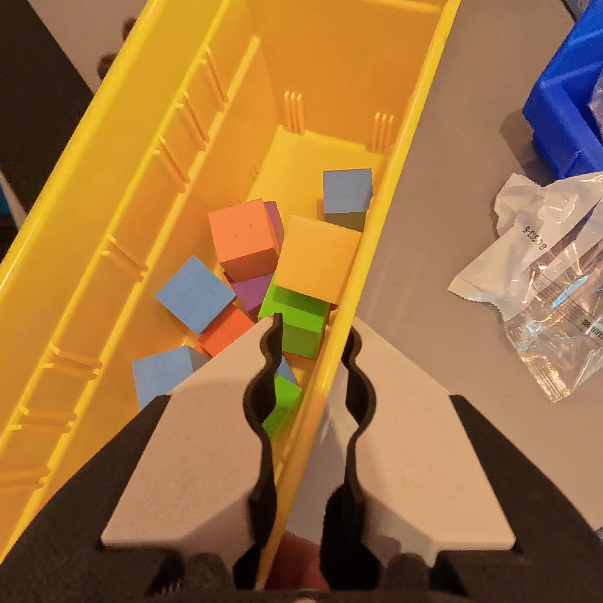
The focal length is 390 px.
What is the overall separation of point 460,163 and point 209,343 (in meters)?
0.277

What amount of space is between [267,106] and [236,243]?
0.105m

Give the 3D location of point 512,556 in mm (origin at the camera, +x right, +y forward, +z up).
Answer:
(33, 55, -40)

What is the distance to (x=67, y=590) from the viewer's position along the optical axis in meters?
0.052

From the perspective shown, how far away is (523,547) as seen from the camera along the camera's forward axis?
0.186 ft

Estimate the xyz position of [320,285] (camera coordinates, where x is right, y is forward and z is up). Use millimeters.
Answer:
(8, 147, 5)

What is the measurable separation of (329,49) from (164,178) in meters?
0.104

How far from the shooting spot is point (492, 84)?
1.223 feet

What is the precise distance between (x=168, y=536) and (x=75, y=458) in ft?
0.387

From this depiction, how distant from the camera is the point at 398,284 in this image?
0.307m

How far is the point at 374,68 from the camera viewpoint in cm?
20.6

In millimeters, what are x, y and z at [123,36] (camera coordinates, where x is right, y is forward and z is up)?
(-164, 406, 241)

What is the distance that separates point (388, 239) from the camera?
32.3 cm

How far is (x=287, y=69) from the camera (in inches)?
8.82

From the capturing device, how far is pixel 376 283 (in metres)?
0.309

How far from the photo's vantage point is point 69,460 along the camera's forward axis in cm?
14.8
